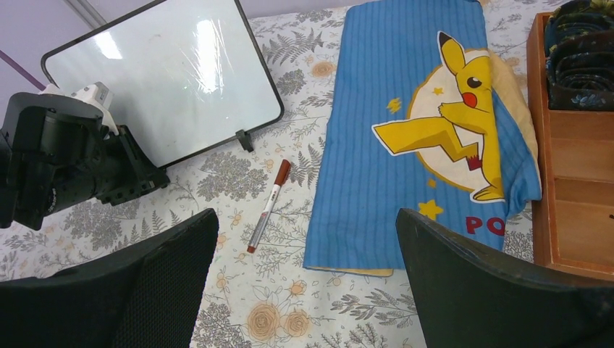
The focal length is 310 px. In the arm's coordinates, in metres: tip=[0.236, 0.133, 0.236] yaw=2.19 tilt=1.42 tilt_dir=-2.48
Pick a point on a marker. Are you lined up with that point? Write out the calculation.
Marker: at (284, 170)
Going straight down, the gripper lands at: (370, 300)
Gap right in the picture: about -0.104 m
Gap up in the picture: about 0.182 m
Picture right, in the arm's axes = (cos(yaw), sin(yaw)) = (cos(2.19), sin(2.19)) = (-0.580, 0.814)
Picture up, in the arm's axes = (-sin(yaw), cos(yaw)) = (-0.814, -0.580)
Move = gap right * picture right + gap up * picture up = -0.104 * (-0.580, 0.814) + 0.182 * (-0.814, -0.580) = (-0.088, -0.190) m
Goal = tip + move = (0.236, 0.133) + (-0.088, -0.190) = (0.148, -0.057) m
Distance to move = sqrt((-0.088)^2 + (-0.190)^2) = 0.209 m
Lined up (within 0.02 m)? 0.209 >= 0.02, so no
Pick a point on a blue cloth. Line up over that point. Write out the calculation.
Blue cloth: at (373, 183)
Going straight down, the gripper lands at: (370, 300)
Gap right in the picture: about 0.020 m
Gap up in the picture: about 0.140 m
Picture right, in the arm's axes = (cos(yaw), sin(yaw)) = (cos(2.19), sin(2.19)) = (-0.580, 0.814)
Picture up, in the arm's axes = (-sin(yaw), cos(yaw)) = (-0.814, -0.580)
Move = gap right * picture right + gap up * picture up = 0.020 * (-0.580, 0.814) + 0.140 * (-0.814, -0.580) = (-0.126, -0.065) m
Goal = tip + move = (0.236, 0.133) + (-0.126, -0.065) = (0.110, 0.068) m
Distance to move = sqrt((-0.126)^2 + (-0.065)^2) = 0.142 m
Already lined up (within 0.02 m)? 0.142 >= 0.02, so no
